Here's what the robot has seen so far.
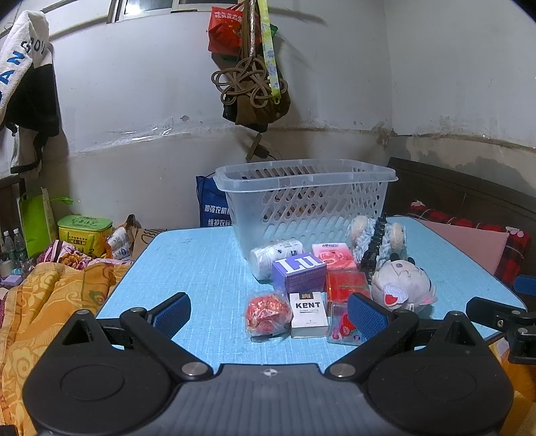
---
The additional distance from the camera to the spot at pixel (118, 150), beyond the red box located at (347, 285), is 70.0 centimetres.
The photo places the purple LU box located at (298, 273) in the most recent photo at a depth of 27.5 centimetres.
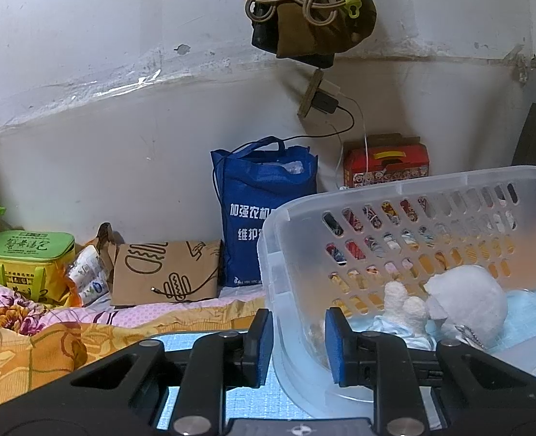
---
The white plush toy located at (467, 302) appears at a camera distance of 23.2 centimetres.
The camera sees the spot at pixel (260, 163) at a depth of 89.3 centimetres.
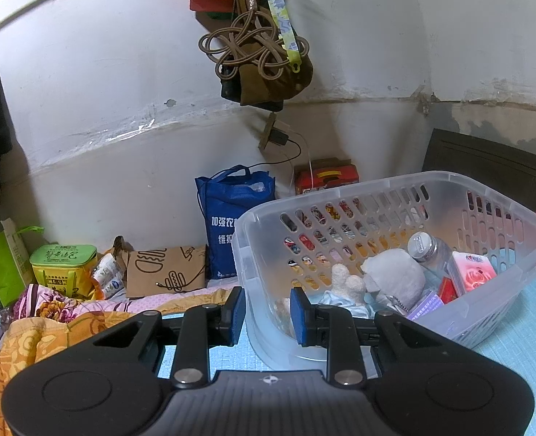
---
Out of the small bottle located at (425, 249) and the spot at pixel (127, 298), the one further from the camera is the spot at pixel (127, 298).
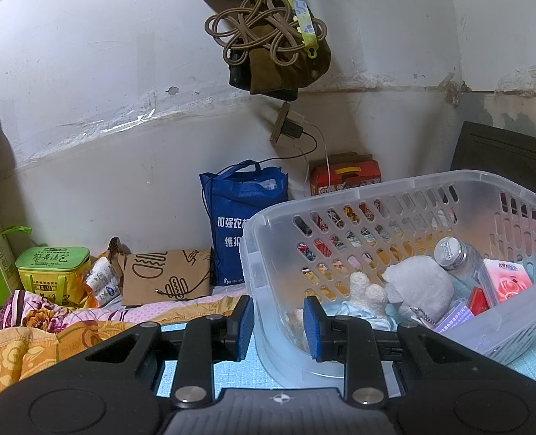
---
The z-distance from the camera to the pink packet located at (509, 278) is 21.0 centimetres.
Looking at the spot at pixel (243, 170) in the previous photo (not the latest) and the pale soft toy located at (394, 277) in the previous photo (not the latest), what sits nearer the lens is the pale soft toy located at (394, 277) in the previous photo (not the latest).
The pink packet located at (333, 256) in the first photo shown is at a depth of 32.3 centimetres.
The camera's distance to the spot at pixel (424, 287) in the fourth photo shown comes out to 23.0 centimetres.
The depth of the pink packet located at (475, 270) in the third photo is 21.5 centimetres.
